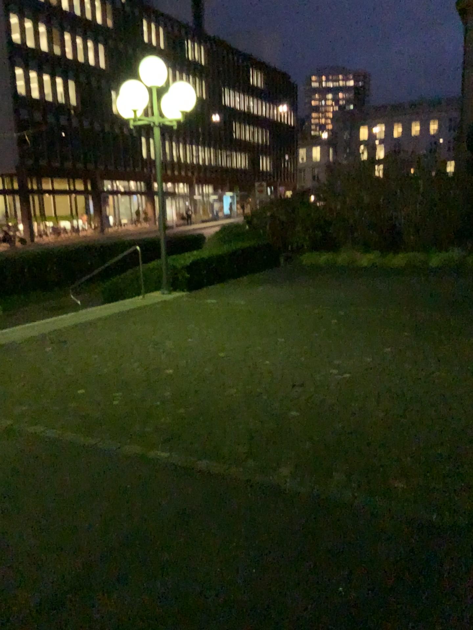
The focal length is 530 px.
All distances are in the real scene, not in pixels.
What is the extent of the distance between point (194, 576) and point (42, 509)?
1.01 meters

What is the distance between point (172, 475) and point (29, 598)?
3.49 feet

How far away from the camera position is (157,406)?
414cm

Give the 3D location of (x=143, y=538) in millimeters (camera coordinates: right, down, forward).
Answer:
(-445, 1112, 2527)

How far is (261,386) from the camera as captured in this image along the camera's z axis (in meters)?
4.48

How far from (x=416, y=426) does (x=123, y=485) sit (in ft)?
6.47

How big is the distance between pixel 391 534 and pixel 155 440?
66.3 inches

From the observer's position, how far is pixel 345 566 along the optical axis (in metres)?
2.27

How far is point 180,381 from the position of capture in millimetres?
4672

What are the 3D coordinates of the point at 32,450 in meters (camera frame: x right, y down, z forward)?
(-1.35, 0.95, 3.49)

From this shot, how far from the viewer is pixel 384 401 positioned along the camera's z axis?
4.03 metres

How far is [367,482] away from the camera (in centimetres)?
293

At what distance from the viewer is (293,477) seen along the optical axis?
302cm

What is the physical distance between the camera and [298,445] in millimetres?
3398

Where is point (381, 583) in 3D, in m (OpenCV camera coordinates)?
(0.60, 1.13, 2.16)

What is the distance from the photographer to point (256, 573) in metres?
2.26

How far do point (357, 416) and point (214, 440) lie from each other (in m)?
1.07
